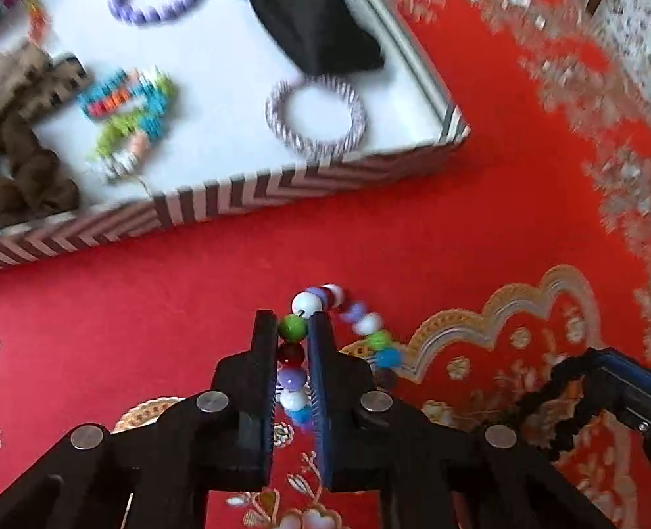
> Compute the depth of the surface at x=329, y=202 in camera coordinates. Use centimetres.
About 19.5 cm
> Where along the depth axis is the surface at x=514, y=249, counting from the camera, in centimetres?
About 21.7 cm
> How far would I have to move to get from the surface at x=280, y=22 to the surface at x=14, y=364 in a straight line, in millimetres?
About 227 mm
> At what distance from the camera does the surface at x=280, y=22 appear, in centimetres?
About 20.2 cm
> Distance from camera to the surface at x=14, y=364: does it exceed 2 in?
Yes
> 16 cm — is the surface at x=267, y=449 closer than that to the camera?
Yes
